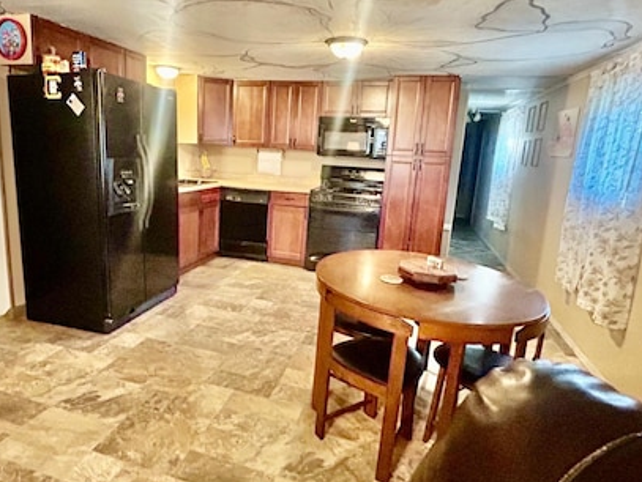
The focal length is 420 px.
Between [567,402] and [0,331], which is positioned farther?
[0,331]

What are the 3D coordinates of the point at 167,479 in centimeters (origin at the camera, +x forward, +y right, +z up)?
(175, -65, -100)

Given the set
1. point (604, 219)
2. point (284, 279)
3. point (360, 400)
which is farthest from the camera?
point (284, 279)

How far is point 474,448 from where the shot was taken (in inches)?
30.3

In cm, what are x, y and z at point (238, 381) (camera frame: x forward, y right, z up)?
(252, -51, -84)

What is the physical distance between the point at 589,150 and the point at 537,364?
313cm

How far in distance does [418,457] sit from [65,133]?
9.19 feet

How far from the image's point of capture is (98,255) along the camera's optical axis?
2.78m

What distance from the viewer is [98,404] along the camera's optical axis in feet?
7.10

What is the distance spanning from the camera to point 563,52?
3249mm

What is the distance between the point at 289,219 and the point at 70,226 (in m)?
2.53

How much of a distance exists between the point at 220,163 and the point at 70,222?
2.95m

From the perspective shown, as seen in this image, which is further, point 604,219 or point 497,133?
point 497,133

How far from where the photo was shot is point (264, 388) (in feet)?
8.16

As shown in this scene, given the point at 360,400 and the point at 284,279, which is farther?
the point at 284,279

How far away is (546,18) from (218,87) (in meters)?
3.55

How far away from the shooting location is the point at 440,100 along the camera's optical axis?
4370 millimetres

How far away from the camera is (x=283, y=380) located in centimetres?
259

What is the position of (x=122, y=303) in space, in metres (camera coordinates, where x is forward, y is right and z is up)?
(3.01, -1.49, -0.46)

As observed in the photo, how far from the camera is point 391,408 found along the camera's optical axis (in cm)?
181

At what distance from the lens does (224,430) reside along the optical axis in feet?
6.88

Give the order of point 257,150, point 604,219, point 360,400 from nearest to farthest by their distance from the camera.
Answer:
1. point 360,400
2. point 604,219
3. point 257,150

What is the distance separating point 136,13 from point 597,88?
3355 millimetres
